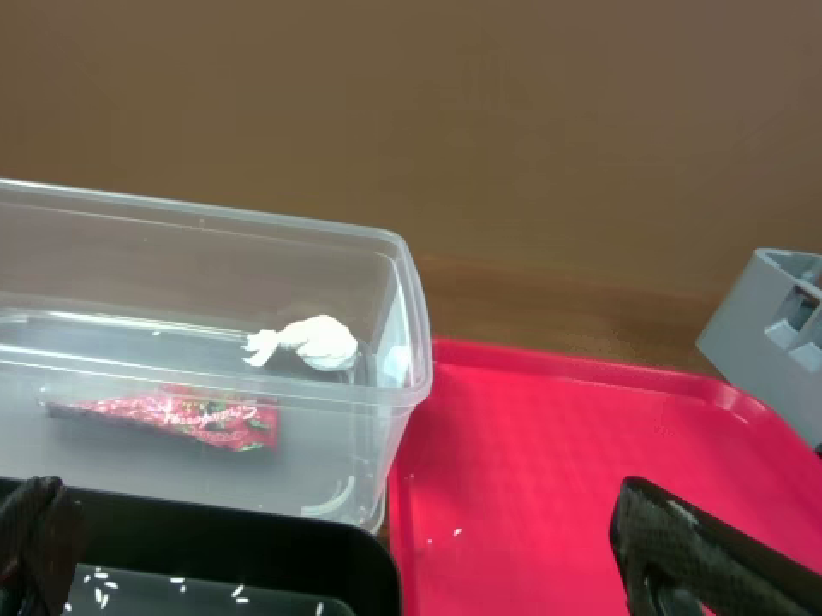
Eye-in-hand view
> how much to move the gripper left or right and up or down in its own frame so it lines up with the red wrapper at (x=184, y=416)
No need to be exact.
left by 4 inches / down by 5 inches
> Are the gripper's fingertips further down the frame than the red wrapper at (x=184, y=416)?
yes
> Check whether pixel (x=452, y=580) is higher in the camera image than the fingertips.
no
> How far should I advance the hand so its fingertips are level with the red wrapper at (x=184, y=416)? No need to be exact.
8 inches
